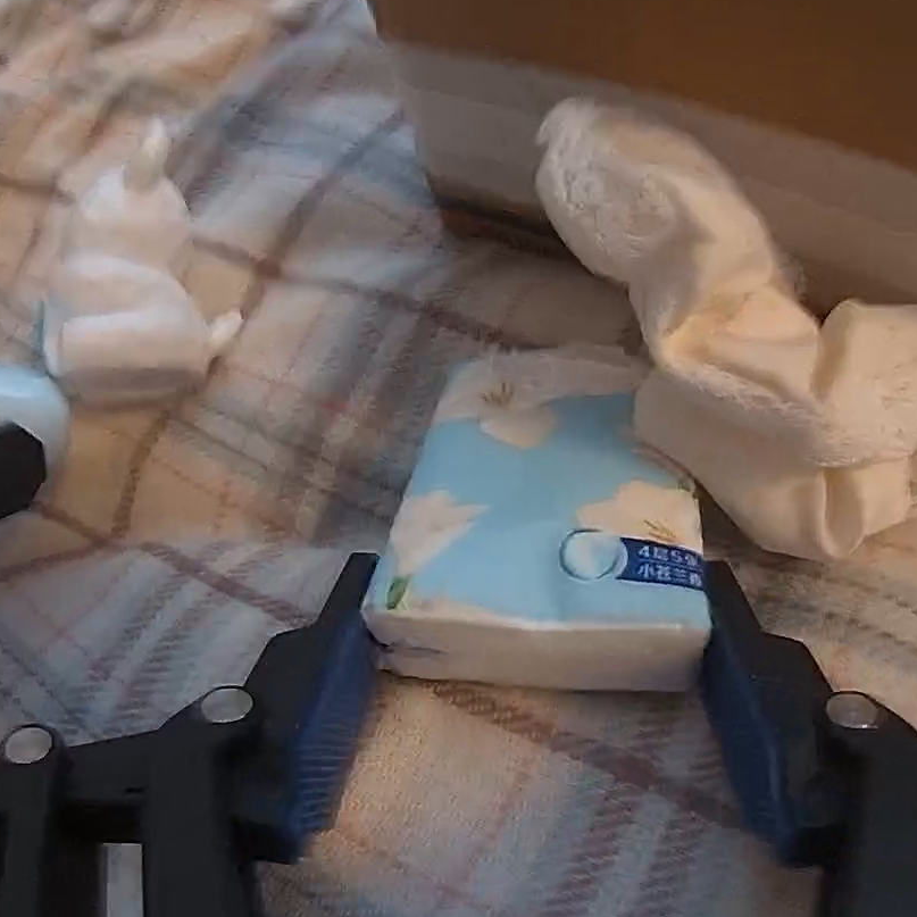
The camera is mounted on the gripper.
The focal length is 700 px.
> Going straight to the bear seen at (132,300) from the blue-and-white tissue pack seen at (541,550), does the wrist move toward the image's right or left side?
left
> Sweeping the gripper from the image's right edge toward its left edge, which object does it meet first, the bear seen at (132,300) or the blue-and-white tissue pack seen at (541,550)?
the blue-and-white tissue pack
